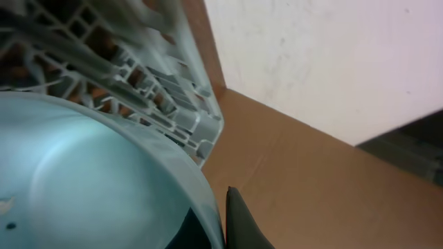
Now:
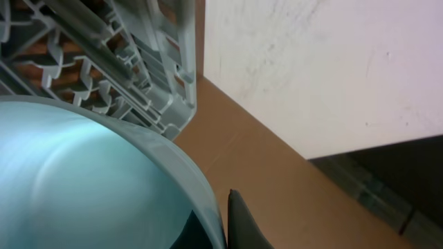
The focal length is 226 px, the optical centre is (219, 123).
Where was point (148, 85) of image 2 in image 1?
[174, 108]
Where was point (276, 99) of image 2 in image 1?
[303, 91]
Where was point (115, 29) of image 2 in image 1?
[131, 66]
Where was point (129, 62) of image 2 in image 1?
[151, 92]
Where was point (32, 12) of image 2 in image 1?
[60, 71]
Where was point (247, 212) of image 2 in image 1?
on the gripper
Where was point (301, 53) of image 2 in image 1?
[313, 38]
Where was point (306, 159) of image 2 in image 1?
[354, 146]
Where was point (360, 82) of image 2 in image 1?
[387, 49]
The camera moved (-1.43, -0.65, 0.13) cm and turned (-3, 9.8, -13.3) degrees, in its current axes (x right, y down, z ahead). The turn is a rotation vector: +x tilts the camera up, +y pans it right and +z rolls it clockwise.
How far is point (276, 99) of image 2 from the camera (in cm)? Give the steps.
In image 1: (303, 91)
Lens distortion: small
Without the rotation = (303, 91) rotated by (3, -9.8, 13.3) degrees = (268, 96)
Parallax in x = 268 - 276 = -8 px, too small to triangulate
Estimated depth: about 44.4 cm
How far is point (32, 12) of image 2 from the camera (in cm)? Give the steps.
In image 1: (60, 71)
Lens distortion: small
Without the rotation = (60, 71) rotated by (3, -9.8, 13.3) degrees = (12, 3)
Parallax in x = 12 - 32 = -20 px
Pixels from centre = 12 - 219 = -207 px
Depth = (focal length * move right - pixels from centre * move ahead) / parallax = (226 * (-1.43) - (-207) * 0.13) / (-20) = (-323.18 - (-26.91)) / (-20) = -296.27 / (-20) = 14.8 cm
